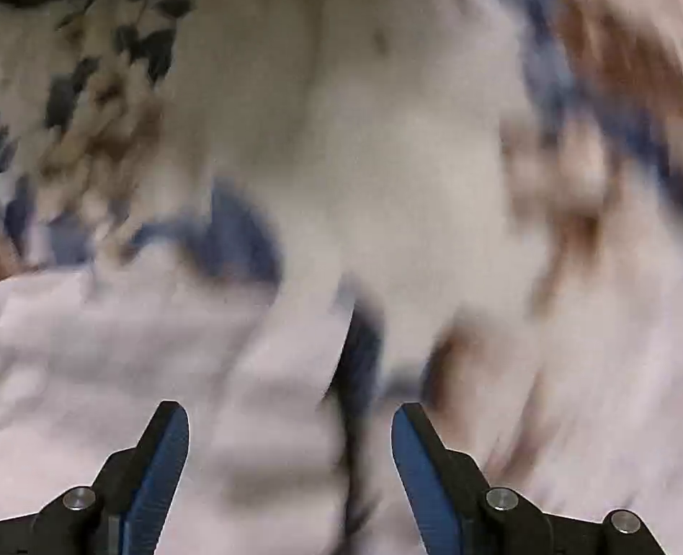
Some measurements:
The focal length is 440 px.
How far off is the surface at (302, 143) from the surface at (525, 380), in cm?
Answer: About 13.7 cm, straight-line.
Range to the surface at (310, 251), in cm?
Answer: About 18.9 cm from the camera.
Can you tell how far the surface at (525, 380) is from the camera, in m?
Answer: Somewhere near 0.167 m.
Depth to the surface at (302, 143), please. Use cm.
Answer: Depth: 18.7 cm.
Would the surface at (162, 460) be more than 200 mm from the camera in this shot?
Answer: Nope.
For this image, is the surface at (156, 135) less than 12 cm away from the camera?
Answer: Nope.
